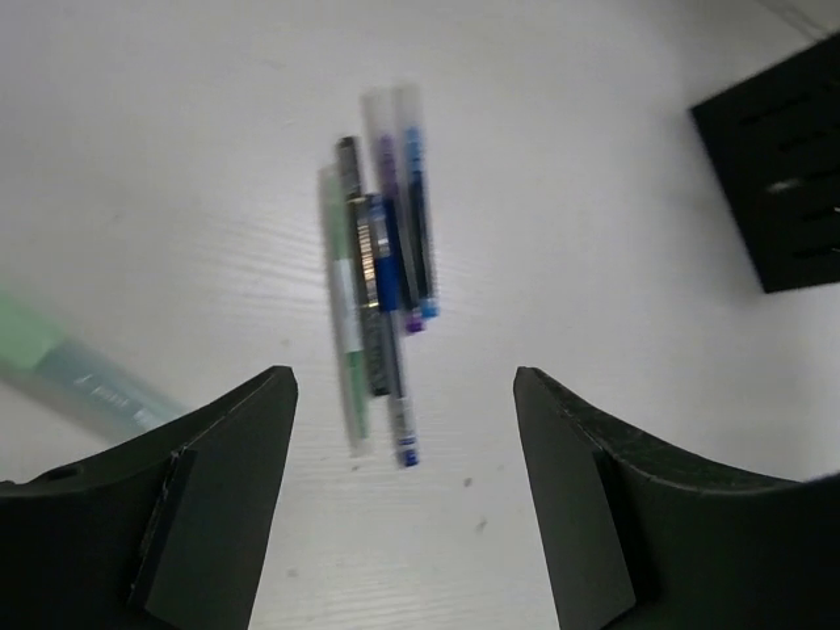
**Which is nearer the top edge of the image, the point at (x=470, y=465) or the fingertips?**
The fingertips are closer to the top edge than the point at (x=470, y=465).

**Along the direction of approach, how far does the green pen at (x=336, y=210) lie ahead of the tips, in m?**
0.138 m.

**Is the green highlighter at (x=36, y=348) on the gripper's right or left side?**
Going by the photo, left.

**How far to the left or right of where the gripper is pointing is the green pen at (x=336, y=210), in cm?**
About 4.0 cm to the left, I think.

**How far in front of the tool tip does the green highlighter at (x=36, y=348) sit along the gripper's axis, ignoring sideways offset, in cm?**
Around 3.5 cm to go.

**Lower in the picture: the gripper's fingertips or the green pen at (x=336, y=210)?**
The gripper's fingertips are lower in the picture.

